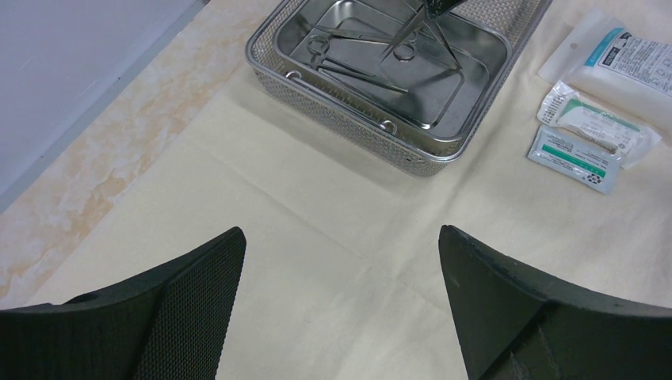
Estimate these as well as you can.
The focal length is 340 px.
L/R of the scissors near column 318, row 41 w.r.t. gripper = Left.
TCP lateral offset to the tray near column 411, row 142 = Right 0.068 m.
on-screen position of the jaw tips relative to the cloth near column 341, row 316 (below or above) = Above.
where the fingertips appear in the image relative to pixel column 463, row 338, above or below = Above.
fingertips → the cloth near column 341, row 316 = 0.215 m.
